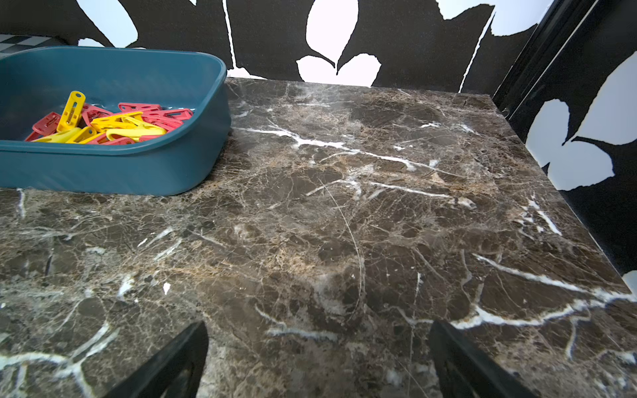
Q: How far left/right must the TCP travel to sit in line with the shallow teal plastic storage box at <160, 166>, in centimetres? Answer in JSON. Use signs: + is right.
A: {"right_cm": -13.1}
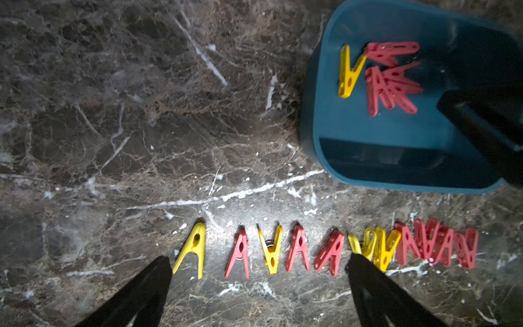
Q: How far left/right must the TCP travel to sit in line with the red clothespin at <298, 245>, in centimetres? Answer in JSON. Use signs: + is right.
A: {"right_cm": 5.2}
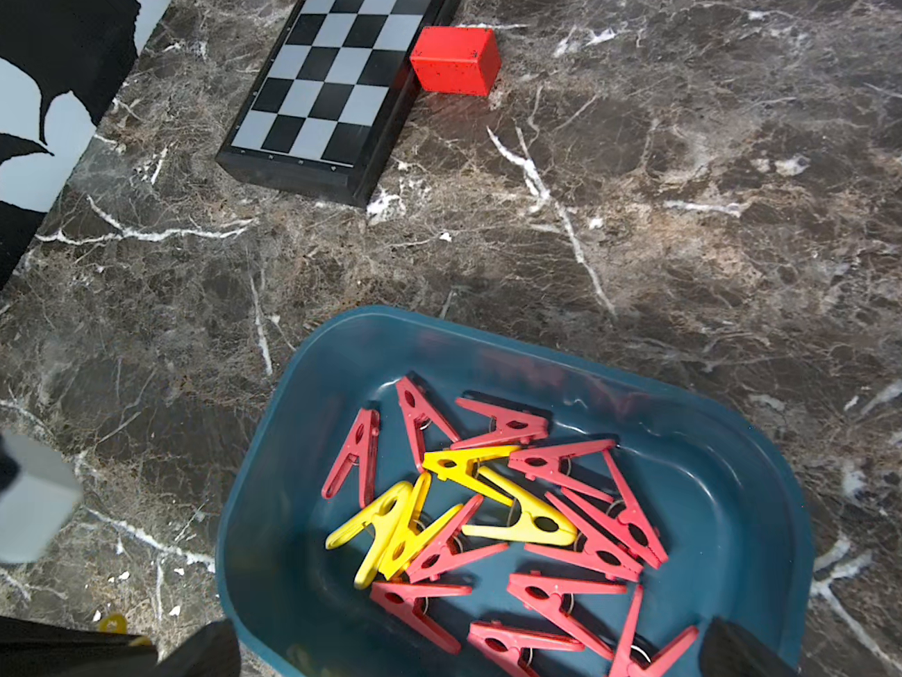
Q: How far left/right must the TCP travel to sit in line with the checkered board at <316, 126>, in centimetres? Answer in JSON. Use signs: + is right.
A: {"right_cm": -11.6}
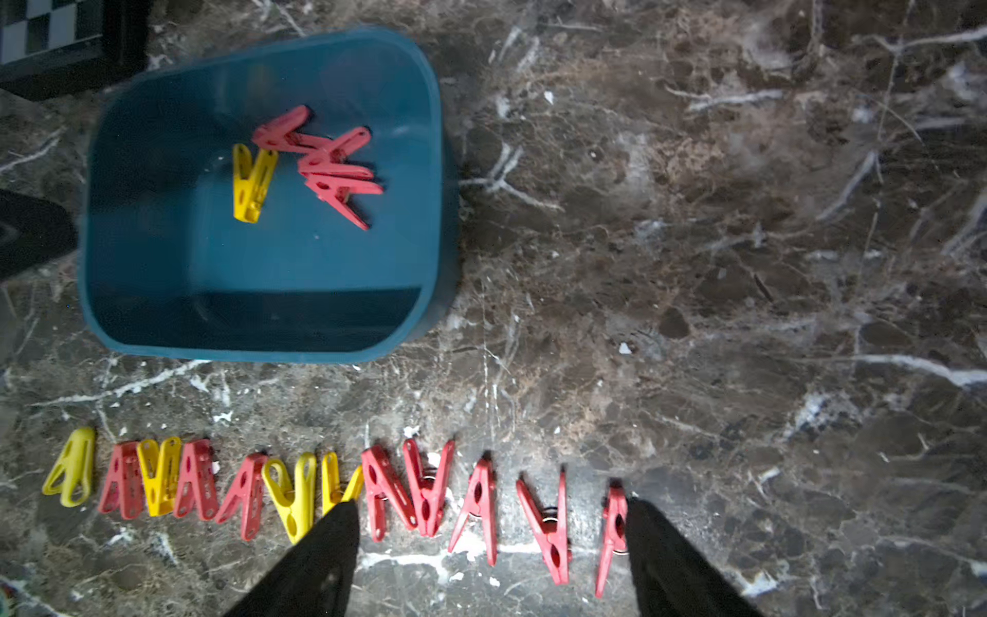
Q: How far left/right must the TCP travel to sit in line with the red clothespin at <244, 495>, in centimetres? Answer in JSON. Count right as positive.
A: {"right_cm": -17.7}
